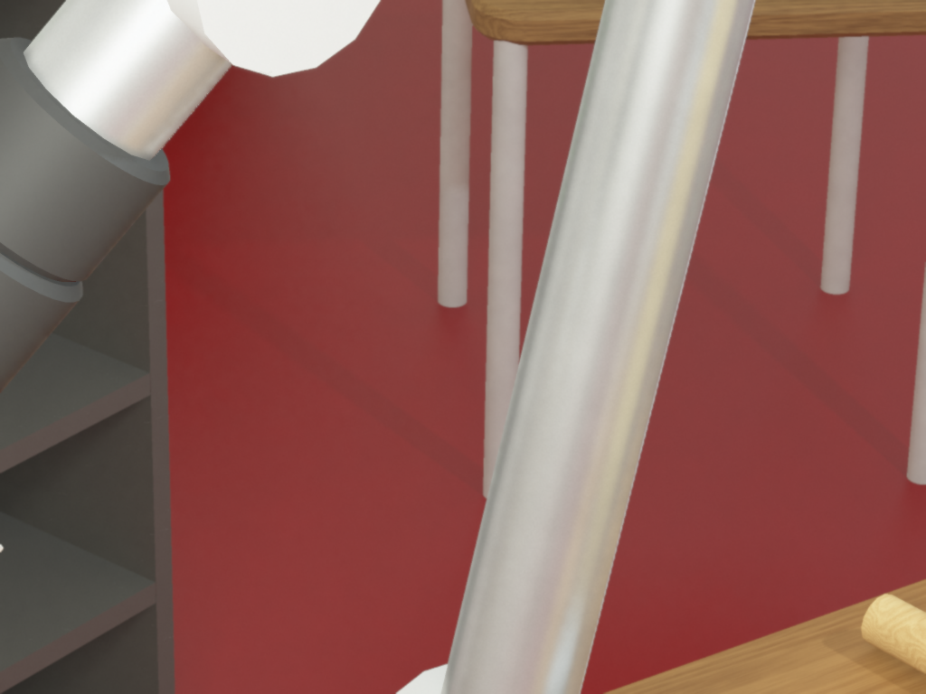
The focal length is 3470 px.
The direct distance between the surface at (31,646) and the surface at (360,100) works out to 1.45 metres.
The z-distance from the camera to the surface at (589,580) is 1.28 metres.
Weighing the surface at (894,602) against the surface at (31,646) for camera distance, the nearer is the surface at (894,602).
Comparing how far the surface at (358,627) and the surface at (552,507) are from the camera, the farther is the surface at (358,627).
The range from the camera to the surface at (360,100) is 3.82 metres.
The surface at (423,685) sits 1.33 metres from the camera.
